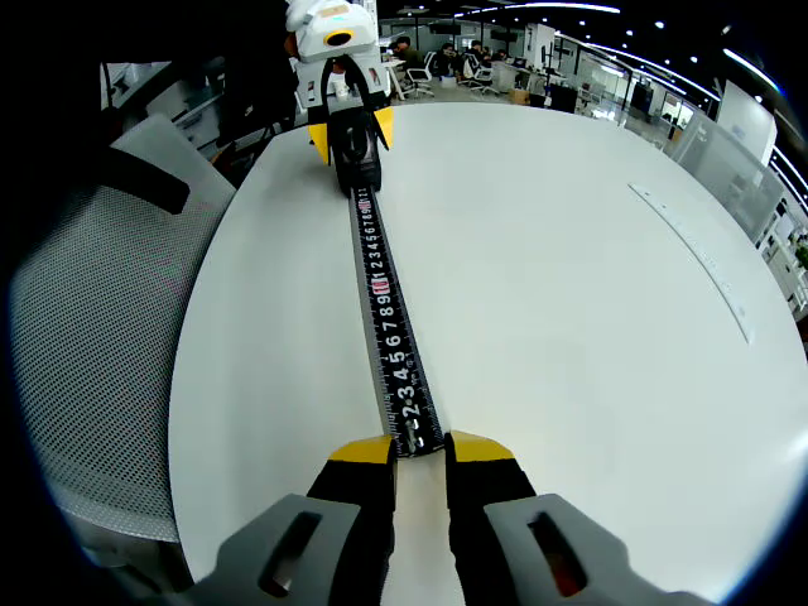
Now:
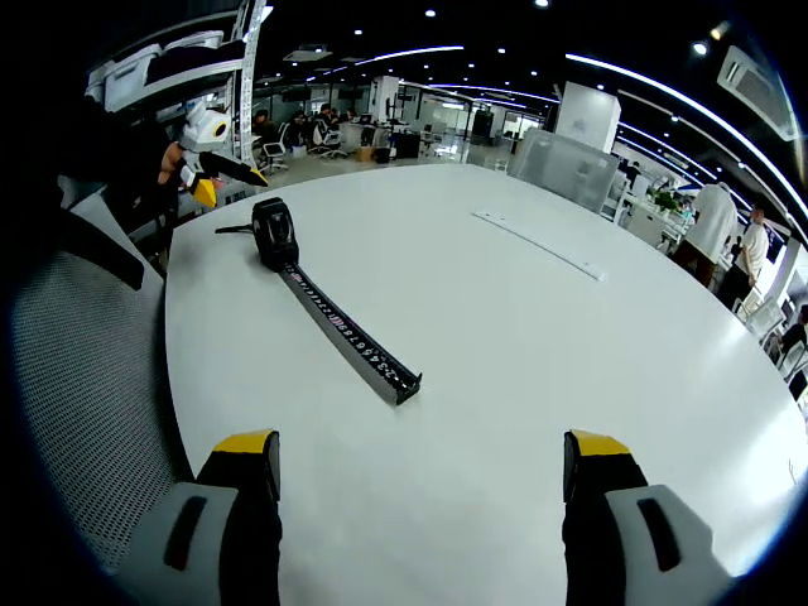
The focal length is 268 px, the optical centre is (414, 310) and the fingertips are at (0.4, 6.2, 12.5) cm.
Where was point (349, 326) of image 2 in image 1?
[392, 291]
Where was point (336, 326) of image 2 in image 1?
[372, 289]
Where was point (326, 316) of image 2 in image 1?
[368, 272]
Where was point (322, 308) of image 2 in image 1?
[371, 259]
